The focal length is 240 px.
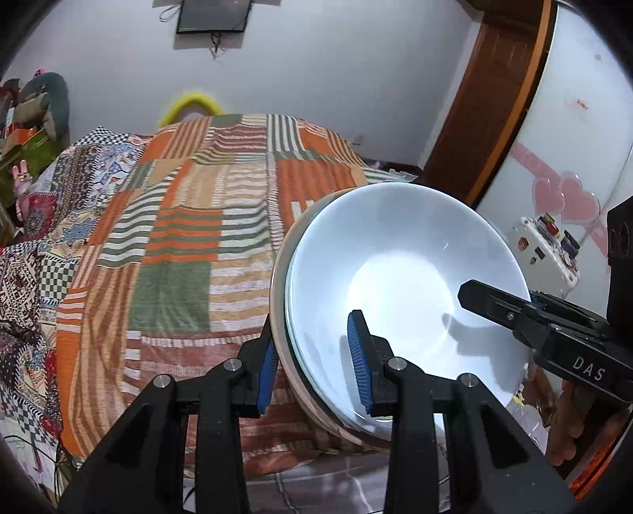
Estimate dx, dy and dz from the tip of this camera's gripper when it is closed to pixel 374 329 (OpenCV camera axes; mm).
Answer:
(34, 8, 5)

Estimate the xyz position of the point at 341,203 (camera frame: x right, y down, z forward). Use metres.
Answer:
(0.013, -0.028, 0.127)

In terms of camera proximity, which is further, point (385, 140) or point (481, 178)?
point (385, 140)

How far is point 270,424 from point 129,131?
5.546 feet

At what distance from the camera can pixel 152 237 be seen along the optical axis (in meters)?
0.303

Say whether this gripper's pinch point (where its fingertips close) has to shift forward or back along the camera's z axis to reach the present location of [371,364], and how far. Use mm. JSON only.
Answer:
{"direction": "back", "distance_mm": 53}

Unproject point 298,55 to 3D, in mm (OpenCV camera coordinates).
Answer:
(-120, -1257, 1138)

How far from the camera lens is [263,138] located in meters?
0.658

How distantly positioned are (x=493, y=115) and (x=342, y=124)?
129.3 cm

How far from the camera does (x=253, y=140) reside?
0.639 meters

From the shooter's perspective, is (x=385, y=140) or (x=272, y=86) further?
(x=385, y=140)

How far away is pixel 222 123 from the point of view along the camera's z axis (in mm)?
681

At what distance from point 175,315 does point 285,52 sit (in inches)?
61.82

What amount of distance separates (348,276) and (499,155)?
1.395m

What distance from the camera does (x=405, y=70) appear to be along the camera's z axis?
1424 mm

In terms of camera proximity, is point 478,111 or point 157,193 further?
point 478,111

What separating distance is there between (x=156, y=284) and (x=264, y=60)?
1.484 metres

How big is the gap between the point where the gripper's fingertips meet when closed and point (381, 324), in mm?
40

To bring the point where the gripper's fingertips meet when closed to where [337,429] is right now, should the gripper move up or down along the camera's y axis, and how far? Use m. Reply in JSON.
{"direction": "down", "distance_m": 0.036}

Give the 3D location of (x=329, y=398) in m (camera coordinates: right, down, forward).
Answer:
(0.005, 0.056, 0.084)

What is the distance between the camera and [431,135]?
6.663 ft

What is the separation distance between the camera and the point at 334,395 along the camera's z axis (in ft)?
0.280

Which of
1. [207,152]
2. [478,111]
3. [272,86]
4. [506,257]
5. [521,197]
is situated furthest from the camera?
[478,111]

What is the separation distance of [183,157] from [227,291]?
1.617ft

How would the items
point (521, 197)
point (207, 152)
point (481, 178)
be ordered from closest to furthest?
1. point (207, 152)
2. point (521, 197)
3. point (481, 178)

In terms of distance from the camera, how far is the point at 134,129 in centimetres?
103.4

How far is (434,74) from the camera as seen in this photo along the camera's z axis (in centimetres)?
149.0
